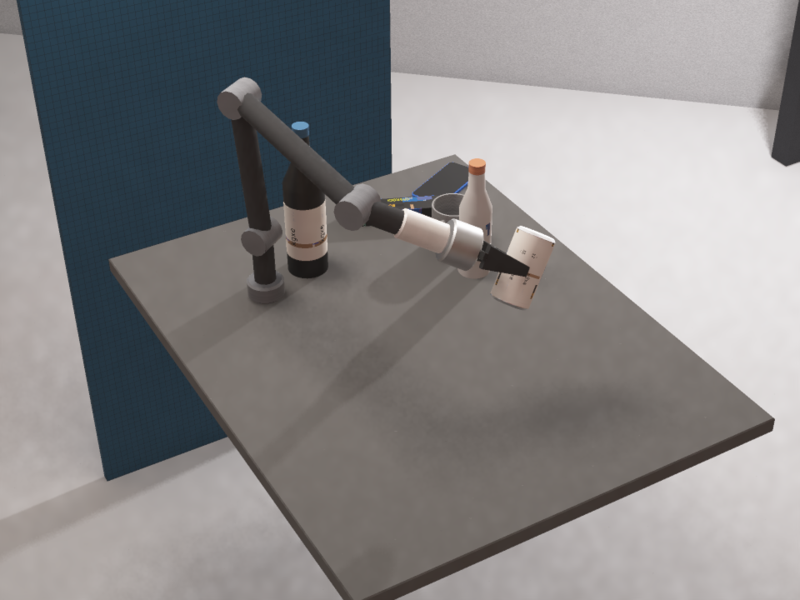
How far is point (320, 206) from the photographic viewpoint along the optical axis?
2.461 m

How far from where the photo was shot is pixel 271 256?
243.5cm

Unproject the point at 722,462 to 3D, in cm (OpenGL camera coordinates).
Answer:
(78.5, -39.4, -332.3)

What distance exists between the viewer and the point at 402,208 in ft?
8.750

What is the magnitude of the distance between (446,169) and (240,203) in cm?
50.6

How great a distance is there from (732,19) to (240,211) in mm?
2252

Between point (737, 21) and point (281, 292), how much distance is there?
8.783ft

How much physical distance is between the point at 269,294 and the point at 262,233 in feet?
0.414

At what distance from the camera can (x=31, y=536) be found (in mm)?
3139

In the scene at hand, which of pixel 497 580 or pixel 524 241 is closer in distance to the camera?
pixel 524 241

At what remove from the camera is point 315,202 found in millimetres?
2448

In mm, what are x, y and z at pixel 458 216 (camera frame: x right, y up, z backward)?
(110, 156, -2550)

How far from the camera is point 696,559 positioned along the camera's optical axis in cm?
306.8

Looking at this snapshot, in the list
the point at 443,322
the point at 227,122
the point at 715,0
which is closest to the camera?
the point at 443,322

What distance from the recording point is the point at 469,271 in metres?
2.526

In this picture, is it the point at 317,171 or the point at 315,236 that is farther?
the point at 315,236

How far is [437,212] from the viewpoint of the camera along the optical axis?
2.561 meters

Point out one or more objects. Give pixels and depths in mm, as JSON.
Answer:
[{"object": "phone", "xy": [445, 181], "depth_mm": 2797}]
